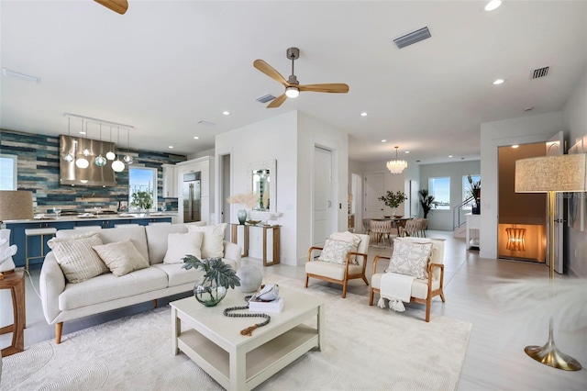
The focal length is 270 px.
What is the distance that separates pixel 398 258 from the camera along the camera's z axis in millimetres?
3381

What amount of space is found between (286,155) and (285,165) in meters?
0.21

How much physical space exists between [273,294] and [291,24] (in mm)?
2557

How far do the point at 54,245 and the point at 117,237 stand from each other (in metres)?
0.67

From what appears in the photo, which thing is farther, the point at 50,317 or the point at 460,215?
the point at 460,215

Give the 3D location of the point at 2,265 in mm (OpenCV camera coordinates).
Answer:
(-2617, 630, 2400)

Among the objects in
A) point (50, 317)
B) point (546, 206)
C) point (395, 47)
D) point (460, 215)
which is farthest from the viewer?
point (460, 215)

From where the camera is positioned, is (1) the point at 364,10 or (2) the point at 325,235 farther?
(2) the point at 325,235

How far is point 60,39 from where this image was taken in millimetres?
2904

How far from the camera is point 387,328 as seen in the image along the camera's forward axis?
108 inches

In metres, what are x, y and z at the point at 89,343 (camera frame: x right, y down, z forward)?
(-1.84, 1.34, 2.41)

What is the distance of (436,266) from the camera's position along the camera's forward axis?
10.1 feet

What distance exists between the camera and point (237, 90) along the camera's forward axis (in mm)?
4281

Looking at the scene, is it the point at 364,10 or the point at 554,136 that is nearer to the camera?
the point at 364,10

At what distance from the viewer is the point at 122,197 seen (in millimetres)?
8461

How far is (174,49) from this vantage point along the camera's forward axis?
3105mm

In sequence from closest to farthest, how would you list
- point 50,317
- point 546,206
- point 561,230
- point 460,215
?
point 50,317, point 561,230, point 546,206, point 460,215

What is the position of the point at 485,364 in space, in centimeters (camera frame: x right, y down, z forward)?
(154, 136, 214)

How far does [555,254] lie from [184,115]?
7.60 metres

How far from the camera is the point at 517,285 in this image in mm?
4125

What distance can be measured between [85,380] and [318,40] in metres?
3.65

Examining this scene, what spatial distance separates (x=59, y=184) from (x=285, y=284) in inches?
284

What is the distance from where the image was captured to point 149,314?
3043 mm
